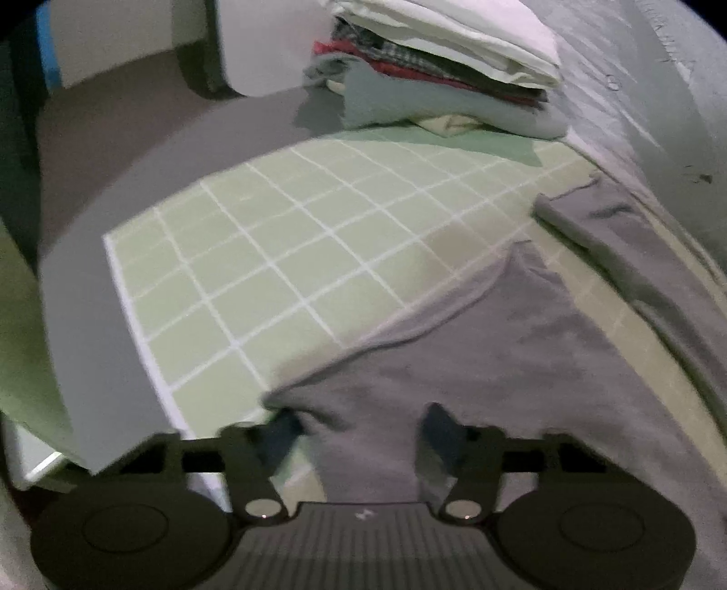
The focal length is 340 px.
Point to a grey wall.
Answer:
[659,91]

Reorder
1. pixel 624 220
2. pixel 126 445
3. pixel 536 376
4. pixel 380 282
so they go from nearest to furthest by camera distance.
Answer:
pixel 126 445, pixel 536 376, pixel 380 282, pixel 624 220

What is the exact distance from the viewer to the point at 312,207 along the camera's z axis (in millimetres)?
241

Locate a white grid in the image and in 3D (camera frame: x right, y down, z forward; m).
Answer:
[273,254], at (-0.059, -0.047, 0.212)

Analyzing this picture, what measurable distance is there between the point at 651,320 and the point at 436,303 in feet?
0.703

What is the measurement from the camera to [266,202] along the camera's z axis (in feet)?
0.788

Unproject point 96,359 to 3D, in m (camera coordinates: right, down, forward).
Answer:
(-0.165, 0.019, 0.161)

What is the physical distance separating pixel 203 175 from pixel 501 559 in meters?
0.322

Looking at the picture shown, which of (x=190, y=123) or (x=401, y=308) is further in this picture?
(x=190, y=123)

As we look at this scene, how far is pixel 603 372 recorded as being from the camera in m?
0.178

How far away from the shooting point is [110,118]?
0.319 meters

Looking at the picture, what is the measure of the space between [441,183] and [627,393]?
225 mm

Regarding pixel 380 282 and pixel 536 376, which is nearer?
pixel 536 376

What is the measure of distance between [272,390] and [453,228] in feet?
0.573

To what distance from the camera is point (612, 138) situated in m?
0.380

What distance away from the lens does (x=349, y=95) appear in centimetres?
29.5

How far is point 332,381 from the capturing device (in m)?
0.167

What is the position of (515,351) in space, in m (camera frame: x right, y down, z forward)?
(0.089, 0.014, 0.188)

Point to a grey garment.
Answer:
[500, 345]

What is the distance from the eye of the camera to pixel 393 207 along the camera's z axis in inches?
9.81
